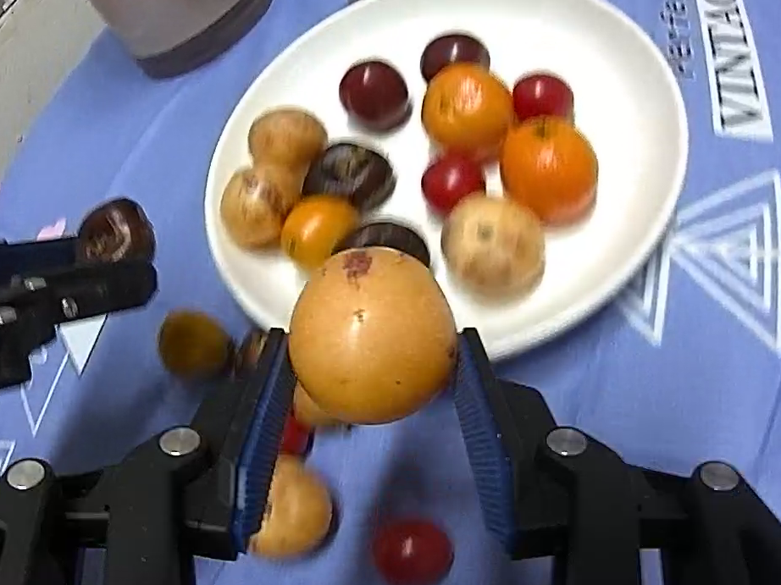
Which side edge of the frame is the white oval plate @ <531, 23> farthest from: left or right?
Left.
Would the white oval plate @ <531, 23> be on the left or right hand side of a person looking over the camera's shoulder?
Right.
